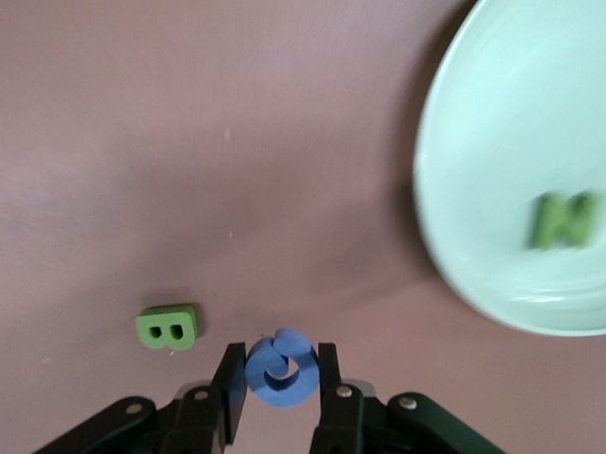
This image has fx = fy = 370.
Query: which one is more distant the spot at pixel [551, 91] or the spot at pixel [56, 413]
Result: The spot at pixel [56, 413].
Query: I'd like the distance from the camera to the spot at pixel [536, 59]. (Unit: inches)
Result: 6.8 inches.
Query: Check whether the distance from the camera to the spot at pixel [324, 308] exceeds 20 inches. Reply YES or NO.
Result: NO.
